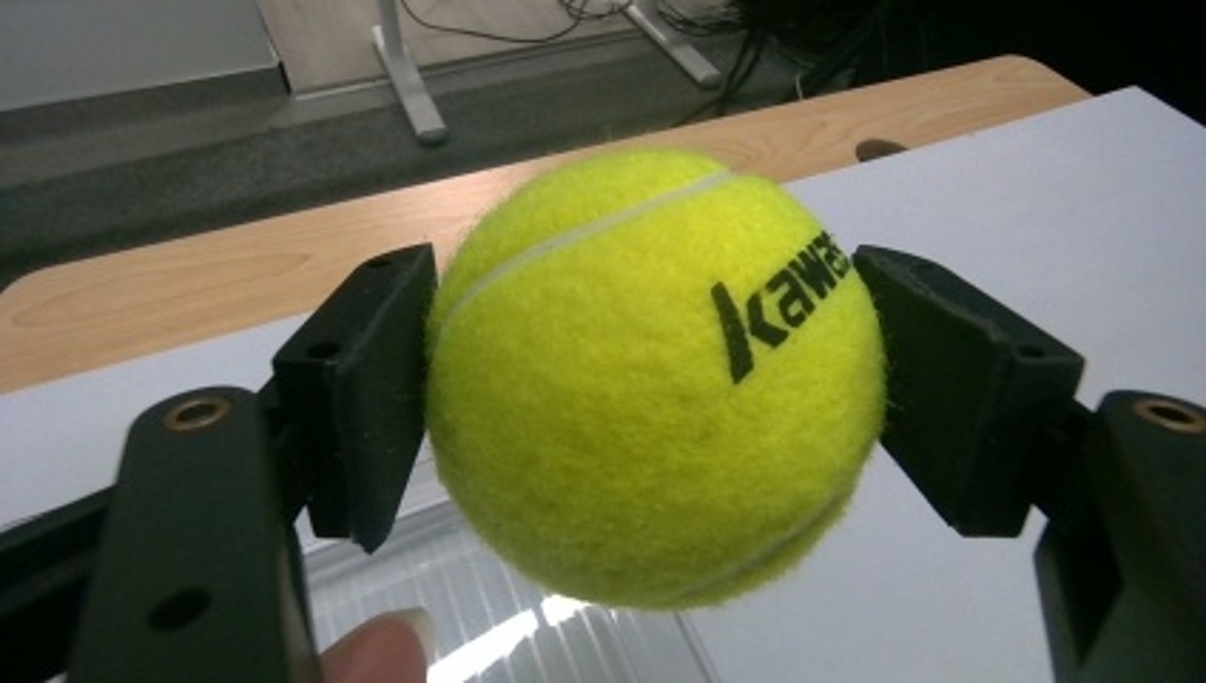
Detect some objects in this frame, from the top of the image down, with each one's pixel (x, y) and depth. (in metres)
- white paper sheet: [1087, 220]; 0.399 m
- clear plastic container: [493, 624]; 0.221 m

